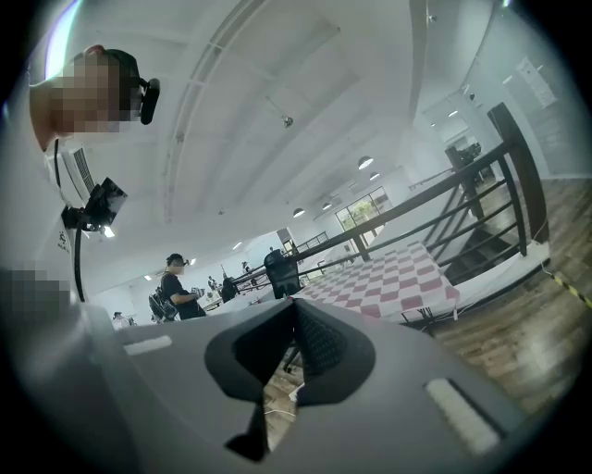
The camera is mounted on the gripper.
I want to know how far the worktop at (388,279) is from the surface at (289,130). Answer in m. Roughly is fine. 4.0 m
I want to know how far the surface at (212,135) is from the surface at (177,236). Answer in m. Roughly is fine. 3.6 m
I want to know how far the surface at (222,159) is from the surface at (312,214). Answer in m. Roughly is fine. 4.3 m
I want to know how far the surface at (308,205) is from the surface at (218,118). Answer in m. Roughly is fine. 4.8 m
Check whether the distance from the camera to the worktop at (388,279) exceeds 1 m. no
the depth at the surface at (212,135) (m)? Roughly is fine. 2.4 m
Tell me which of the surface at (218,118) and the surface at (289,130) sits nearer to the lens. the surface at (218,118)
